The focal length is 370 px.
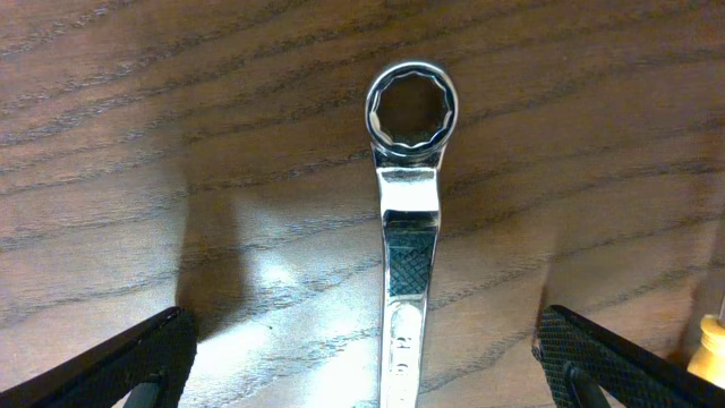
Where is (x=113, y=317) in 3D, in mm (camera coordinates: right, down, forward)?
(-65, 31, 97)

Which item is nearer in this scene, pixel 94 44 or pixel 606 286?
pixel 94 44

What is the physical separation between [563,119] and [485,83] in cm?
1.9

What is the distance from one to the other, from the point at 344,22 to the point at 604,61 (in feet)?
0.178

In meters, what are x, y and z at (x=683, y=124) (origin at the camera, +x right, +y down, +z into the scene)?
(0.071, -0.017, 0.080)

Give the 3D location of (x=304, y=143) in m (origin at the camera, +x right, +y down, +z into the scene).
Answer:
(-0.012, -0.013, 0.081)

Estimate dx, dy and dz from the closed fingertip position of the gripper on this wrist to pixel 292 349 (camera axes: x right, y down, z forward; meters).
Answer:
(-0.018, 0.005, 0.005)

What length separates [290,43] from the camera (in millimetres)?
74

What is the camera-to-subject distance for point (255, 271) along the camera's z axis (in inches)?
3.61

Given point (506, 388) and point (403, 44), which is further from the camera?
point (506, 388)

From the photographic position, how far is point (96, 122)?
0.260ft

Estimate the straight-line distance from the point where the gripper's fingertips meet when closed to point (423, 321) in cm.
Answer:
2.1

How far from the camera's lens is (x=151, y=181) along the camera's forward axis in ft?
0.275

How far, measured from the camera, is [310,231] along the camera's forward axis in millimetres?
88

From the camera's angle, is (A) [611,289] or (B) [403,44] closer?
(B) [403,44]

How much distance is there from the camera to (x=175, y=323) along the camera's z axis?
0.287 ft

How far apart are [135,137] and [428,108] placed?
6.4 cm

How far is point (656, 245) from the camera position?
9.0cm

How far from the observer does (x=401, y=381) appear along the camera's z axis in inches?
3.57

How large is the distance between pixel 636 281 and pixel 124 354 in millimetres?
119

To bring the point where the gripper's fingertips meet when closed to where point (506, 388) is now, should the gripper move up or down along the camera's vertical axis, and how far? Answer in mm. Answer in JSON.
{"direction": "down", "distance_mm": 19}

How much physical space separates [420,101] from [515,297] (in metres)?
0.056

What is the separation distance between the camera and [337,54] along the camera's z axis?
0.075m

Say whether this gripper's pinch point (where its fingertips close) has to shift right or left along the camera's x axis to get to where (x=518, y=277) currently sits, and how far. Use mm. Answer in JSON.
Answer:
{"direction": "right", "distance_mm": 41}
